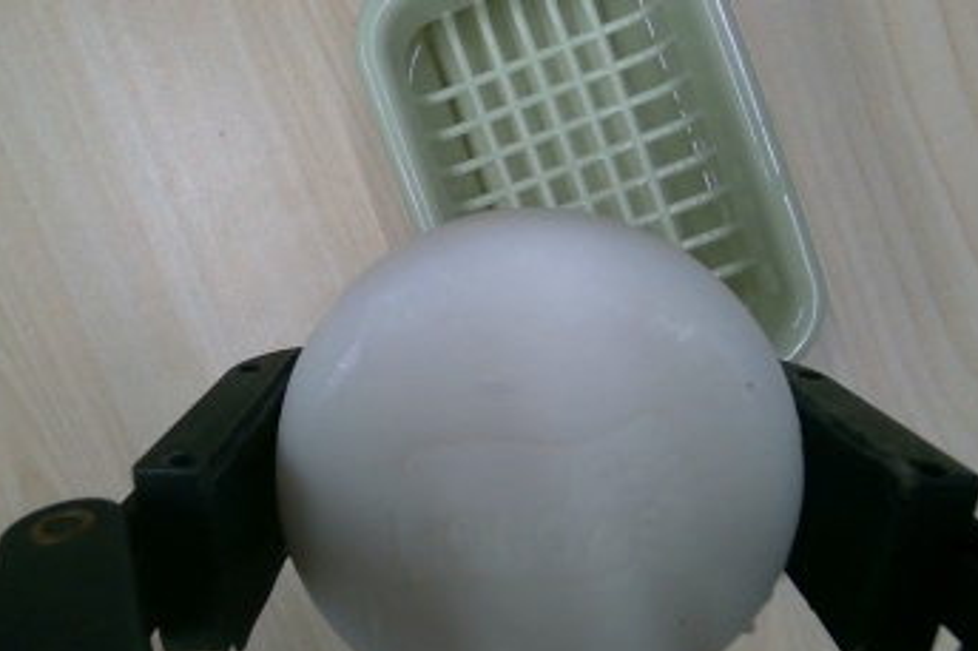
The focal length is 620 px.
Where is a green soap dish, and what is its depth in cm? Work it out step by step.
Position in the image: (561, 103)
Edges: (399, 179), (788, 179)
Apparent span = 788 - 399 = 389 px
True span ≈ 9.0 cm
Distance from the camera = focal length · true span / apparent span = 620 · 9.0 / 389 = 14.3 cm
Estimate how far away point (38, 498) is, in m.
0.19
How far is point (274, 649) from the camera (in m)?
0.19
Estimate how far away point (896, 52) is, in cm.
16.6
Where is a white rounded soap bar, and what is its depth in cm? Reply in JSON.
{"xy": [538, 436], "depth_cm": 6.5}
